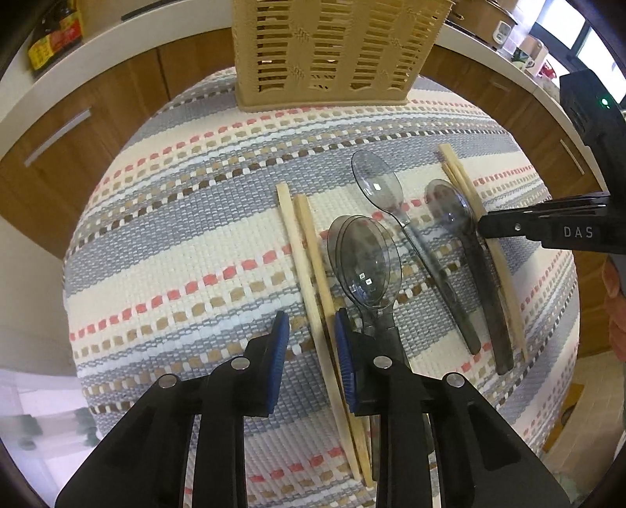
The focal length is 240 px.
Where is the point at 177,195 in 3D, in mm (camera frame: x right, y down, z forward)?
(-98, -46, 150)

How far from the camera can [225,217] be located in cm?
14.9

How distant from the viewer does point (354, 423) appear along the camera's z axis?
0.377 ft

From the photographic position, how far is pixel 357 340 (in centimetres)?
9.2

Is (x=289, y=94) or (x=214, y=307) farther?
(x=289, y=94)

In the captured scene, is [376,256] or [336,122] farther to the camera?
[336,122]

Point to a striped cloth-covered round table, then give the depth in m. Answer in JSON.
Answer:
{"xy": [176, 235], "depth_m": 0.141}

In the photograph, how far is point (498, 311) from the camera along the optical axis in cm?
14.9

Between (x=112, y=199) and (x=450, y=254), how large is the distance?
274 mm

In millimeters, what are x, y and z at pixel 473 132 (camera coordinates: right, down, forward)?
(210, -165, 228)

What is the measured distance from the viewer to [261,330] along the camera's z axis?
0.129m

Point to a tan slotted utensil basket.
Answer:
[328,51]

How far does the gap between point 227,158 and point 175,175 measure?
4.4cm

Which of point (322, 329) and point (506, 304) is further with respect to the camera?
point (506, 304)

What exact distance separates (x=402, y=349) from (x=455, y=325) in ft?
0.153

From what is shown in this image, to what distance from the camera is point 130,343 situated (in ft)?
0.372

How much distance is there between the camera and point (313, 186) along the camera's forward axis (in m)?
0.164

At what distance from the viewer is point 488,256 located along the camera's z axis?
0.166 metres

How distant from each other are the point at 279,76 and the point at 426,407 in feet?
0.774
